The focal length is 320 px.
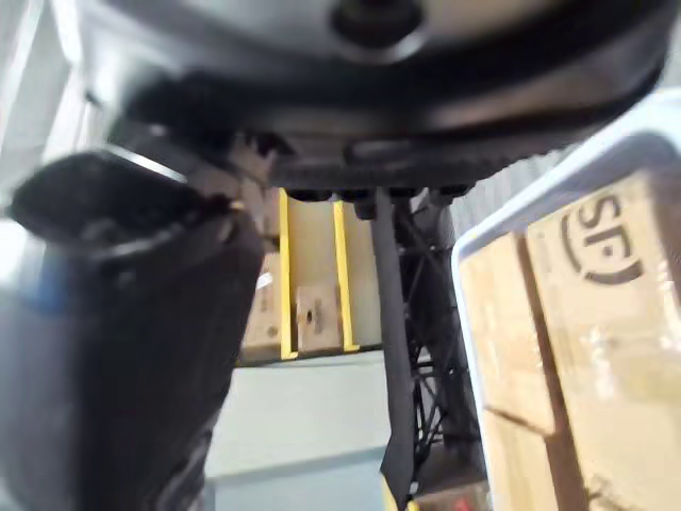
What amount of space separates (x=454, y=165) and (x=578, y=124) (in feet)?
0.066

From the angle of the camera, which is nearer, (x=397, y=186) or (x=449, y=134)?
(x=449, y=134)

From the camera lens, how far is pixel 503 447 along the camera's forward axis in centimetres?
42.3

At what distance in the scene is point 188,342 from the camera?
0.055 m

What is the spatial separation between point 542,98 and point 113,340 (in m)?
0.071

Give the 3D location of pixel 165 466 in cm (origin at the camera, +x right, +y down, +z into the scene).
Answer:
(-3.3, 3.7, 5.8)

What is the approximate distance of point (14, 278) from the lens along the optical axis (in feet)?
0.129

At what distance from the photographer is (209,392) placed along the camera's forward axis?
0.204 ft

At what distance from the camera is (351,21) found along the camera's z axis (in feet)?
0.133

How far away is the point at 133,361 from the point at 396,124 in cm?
5.4

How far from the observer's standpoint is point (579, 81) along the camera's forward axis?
4.6 cm

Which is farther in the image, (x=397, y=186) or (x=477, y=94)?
(x=397, y=186)

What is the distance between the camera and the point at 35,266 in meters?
0.039

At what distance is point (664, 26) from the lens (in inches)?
1.61

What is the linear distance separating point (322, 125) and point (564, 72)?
3.5 centimetres

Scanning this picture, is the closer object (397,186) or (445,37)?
(445,37)

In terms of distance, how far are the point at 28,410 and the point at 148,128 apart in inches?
1.75

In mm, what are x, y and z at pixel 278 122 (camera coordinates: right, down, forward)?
(-11, -22, 50)

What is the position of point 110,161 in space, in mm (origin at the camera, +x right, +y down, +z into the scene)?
(-36, -15, 49)

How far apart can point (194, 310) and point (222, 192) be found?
21 mm

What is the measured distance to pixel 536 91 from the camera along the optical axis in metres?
0.047
